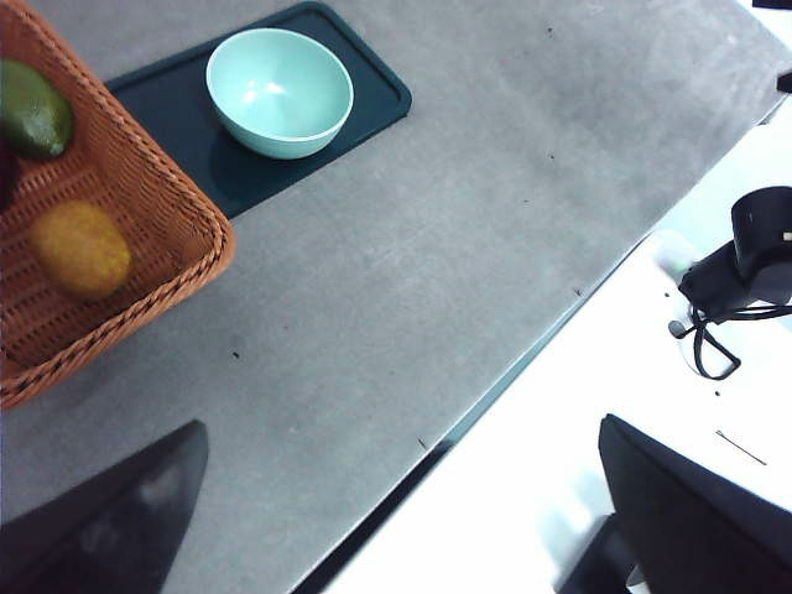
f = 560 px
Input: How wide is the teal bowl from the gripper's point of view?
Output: 4.8 in
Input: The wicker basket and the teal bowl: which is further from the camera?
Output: The teal bowl
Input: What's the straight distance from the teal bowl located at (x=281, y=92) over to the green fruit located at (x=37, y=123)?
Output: 8.2 in
